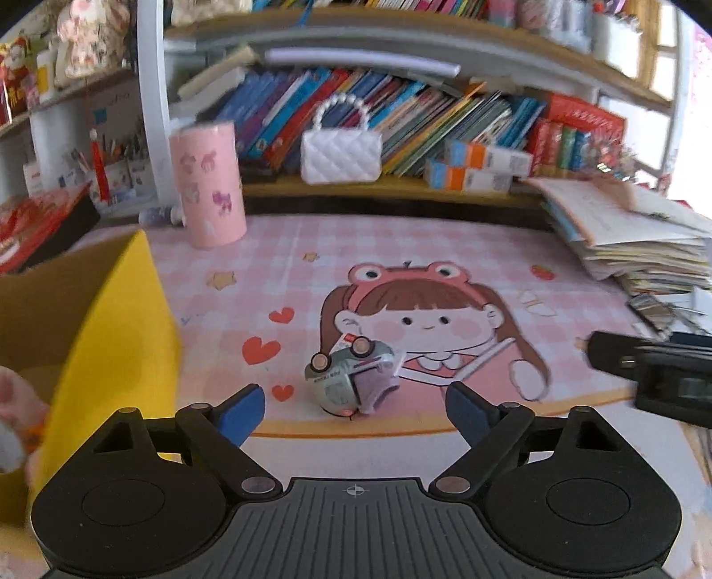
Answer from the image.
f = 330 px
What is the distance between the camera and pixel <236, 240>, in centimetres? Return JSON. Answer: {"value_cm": 42.5}
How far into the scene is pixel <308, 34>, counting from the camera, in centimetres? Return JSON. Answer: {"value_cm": 41.8}
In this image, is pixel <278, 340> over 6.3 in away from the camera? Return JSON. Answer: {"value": true}
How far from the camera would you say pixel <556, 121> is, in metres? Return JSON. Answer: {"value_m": 0.484}
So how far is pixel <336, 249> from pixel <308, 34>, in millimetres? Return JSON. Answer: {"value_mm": 393}
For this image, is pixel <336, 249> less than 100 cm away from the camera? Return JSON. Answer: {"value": true}
